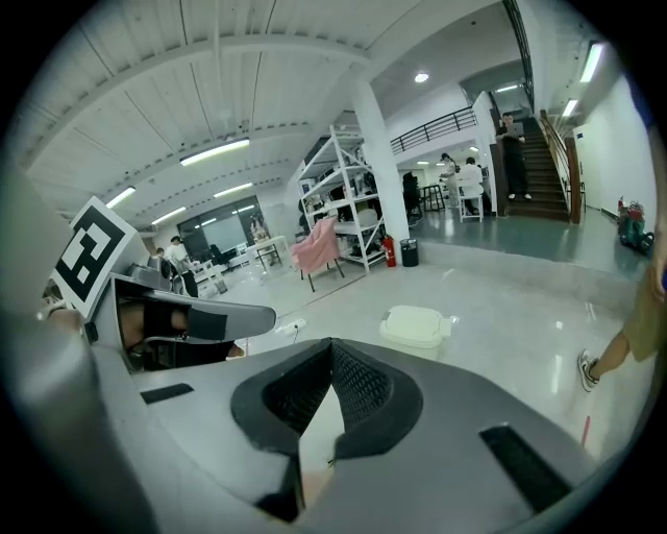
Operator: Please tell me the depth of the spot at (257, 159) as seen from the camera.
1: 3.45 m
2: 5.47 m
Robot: 1
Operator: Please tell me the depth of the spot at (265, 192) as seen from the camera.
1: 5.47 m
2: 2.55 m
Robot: 1
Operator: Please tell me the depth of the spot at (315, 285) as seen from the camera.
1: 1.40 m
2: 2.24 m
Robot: 2
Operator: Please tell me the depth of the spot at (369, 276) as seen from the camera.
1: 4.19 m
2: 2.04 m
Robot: 2
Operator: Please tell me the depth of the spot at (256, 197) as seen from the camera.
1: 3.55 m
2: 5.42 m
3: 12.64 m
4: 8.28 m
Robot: 2
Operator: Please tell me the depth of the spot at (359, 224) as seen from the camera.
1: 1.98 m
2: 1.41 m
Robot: 1
